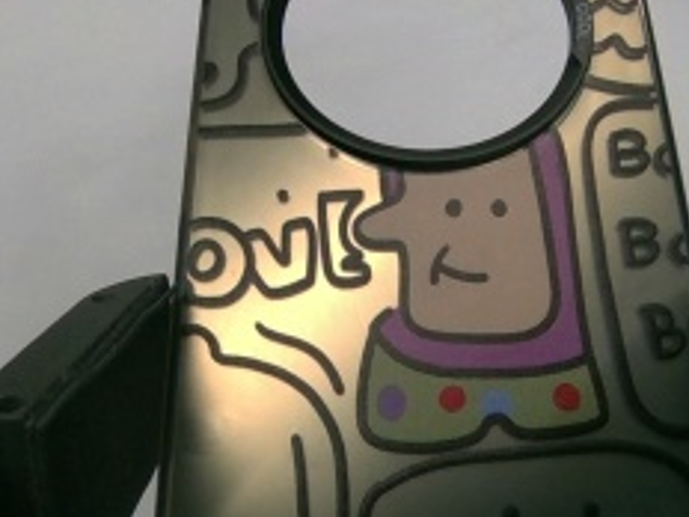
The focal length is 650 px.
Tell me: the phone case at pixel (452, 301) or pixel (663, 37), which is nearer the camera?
The phone case at pixel (452, 301)

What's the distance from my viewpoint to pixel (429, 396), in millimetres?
80 millimetres

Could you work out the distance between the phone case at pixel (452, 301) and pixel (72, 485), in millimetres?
49 millimetres

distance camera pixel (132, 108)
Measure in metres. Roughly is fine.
0.24 metres

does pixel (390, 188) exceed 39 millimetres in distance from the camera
Yes

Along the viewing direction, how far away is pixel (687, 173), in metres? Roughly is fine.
0.23 metres

